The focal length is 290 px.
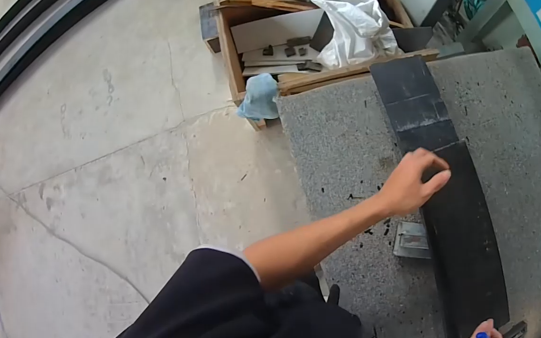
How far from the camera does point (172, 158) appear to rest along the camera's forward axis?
152.9cm

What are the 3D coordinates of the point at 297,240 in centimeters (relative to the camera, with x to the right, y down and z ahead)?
(3.8, 10.1, 40.2)

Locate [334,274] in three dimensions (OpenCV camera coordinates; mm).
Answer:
(151, 254, 658)

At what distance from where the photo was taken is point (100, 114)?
5.462ft

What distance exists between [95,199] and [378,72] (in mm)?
1723

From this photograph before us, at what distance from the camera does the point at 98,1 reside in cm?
184.7

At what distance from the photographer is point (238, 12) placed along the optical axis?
113.9cm

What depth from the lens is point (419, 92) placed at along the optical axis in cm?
60.9

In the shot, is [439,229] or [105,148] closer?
[439,229]

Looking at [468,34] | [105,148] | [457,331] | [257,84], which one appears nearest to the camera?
[457,331]

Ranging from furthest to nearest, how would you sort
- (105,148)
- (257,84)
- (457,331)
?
1. (105,148)
2. (257,84)
3. (457,331)

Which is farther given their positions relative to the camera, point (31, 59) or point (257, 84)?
point (31, 59)

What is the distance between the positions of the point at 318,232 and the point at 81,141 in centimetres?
184.0

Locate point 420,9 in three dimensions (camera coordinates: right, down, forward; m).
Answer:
(0.680, -0.730, 1.053)

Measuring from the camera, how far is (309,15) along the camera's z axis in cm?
114.3

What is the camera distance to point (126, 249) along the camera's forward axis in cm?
150.6

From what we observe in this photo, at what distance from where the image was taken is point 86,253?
1.555 m

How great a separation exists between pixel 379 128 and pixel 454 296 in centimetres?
44.3

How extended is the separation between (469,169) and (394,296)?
35.8 centimetres

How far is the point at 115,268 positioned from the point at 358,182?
5.032 ft

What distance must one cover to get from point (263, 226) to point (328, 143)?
2.644ft

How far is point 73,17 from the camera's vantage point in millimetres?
1900
